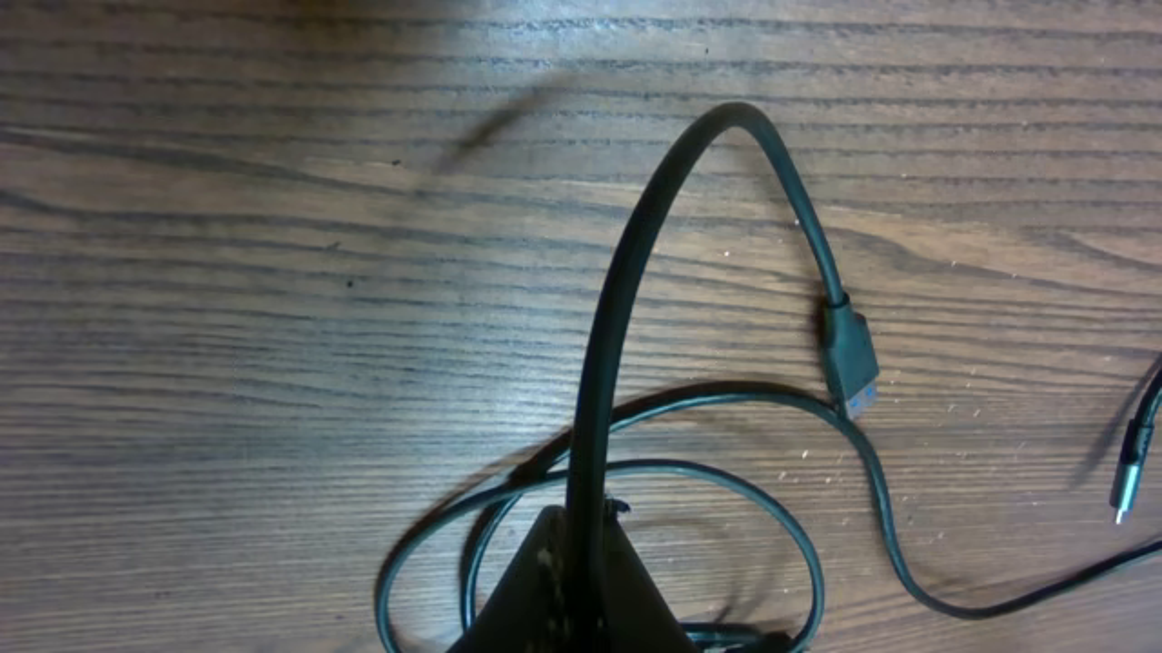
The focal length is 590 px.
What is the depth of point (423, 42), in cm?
11.1
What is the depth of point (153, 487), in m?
0.15
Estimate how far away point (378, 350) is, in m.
0.14
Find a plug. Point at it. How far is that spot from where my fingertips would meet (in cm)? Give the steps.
Where the fingertips would meet: pixel (576, 536), depth ≈ 9.5 cm
Plug: pixel (845, 338), depth ≈ 16.5 cm
Forward = object depth − fingertip depth = 16.5 − 9.5 = 7.0 cm
Right of the fingertips ≈ 7.4 cm
Down from the fingertips ≈ -3.1 cm
Straight-line distance = √(forward² + right² + down²) = √(7.0² + 7.4² + (-3.1)²) = 10.6 cm
